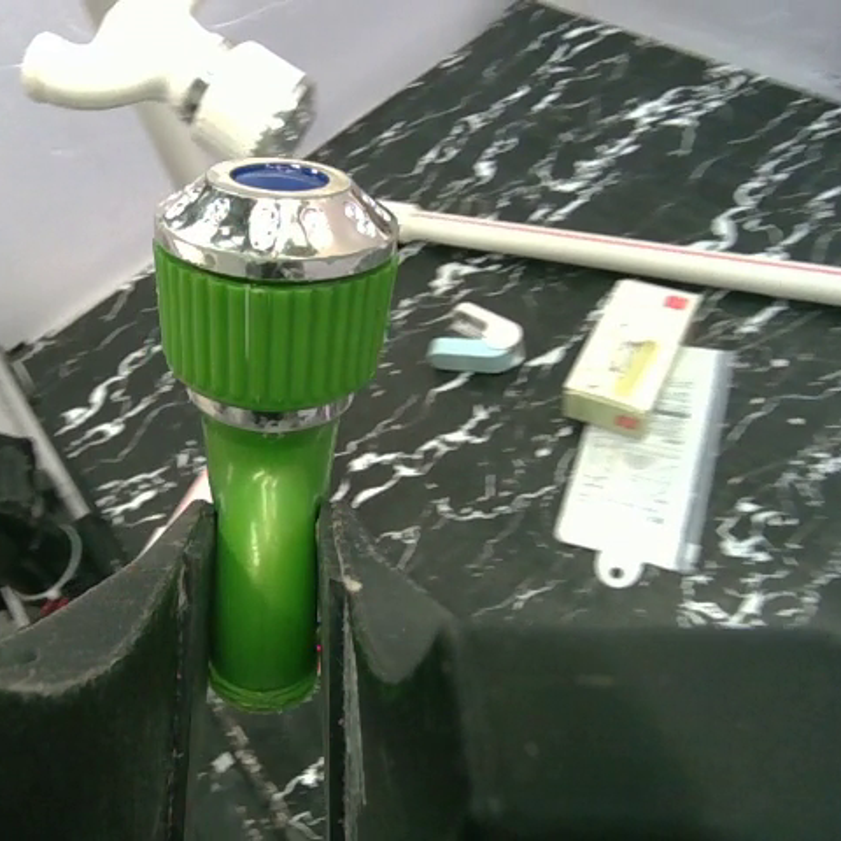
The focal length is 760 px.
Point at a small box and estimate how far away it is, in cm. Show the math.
Pixel: (624, 363)
Edges: (588, 337), (670, 372)
Span in the image = sqrt((670 - 588)^2 + (372 - 337)^2) = 89 px
Actual span: about 5.8 cm
Depth = focal length * actual span / span in the image = 760 * 5.8 / 89 = 49.5 cm
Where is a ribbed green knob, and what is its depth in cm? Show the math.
Pixel: (272, 346)
Edges: (161, 326), (383, 338)
Span in the image = sqrt((383 - 161)^2 + (338 - 326)^2) = 222 px
Actual span: about 3.5 cm
Depth = focal length * actual span / span in the image = 760 * 3.5 / 222 = 12.0 cm
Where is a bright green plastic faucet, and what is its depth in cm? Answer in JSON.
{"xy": [277, 263], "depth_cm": 10.5}
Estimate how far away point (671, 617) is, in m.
0.450
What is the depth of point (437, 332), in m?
0.624
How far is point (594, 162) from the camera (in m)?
0.681
